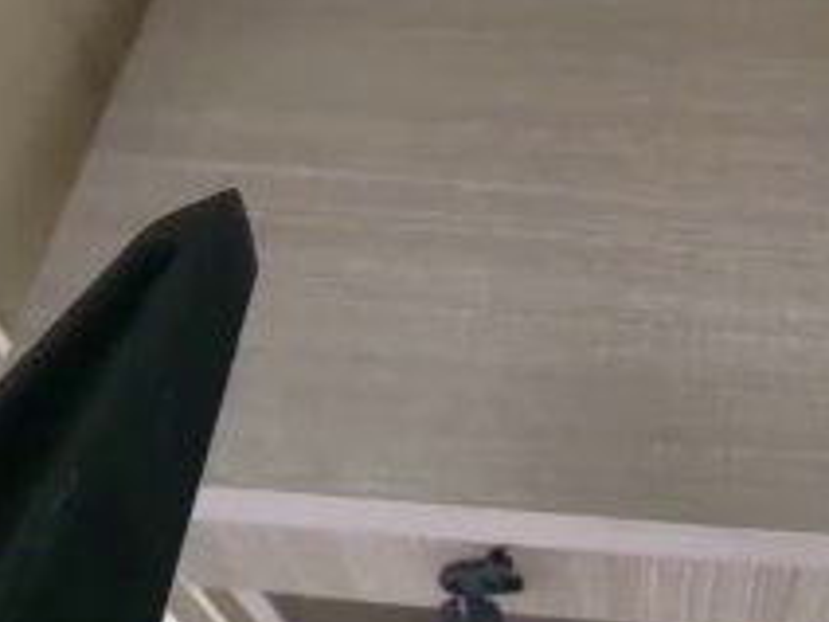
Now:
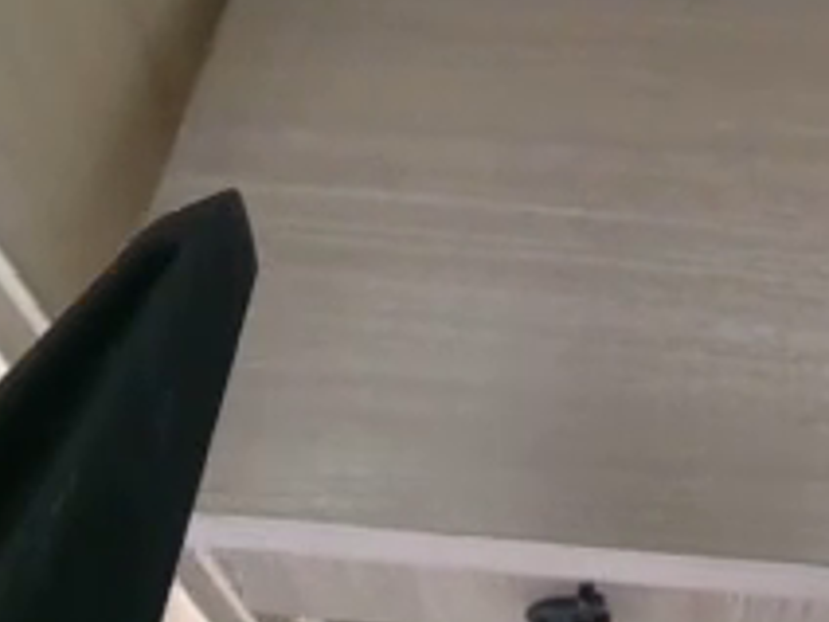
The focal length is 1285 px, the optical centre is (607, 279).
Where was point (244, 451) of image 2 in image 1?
hidden
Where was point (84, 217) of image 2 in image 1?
[15, 197]
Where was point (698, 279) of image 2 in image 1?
[608, 250]
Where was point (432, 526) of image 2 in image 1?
[339, 488]
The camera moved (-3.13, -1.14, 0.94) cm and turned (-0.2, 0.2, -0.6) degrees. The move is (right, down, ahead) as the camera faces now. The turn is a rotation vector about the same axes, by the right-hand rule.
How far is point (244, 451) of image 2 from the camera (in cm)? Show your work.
Match in image 1: hidden, so can't triangulate
Depth ≈ 39.2 cm
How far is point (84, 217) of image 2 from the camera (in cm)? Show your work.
Match in image 1: (15, 197)
Lens distortion: small
Without the rotation = (15, 197) rotated by (0.2, -0.2, 0.6) degrees = (10, 186)
Parallax in x = 10 − 84 = -74 px
Pixels from centre = 10 − 607 = -597 px
Depth = (focal length × move right − pixels from centre × move ahead) ÷ parallax = (1285 × (-3.13) − (-597) × 0.94) ÷ (-74) = (-4022.05 − (-561.18)) ÷ (-74) = -3460.87 ÷ (-74) = 46.8 cm
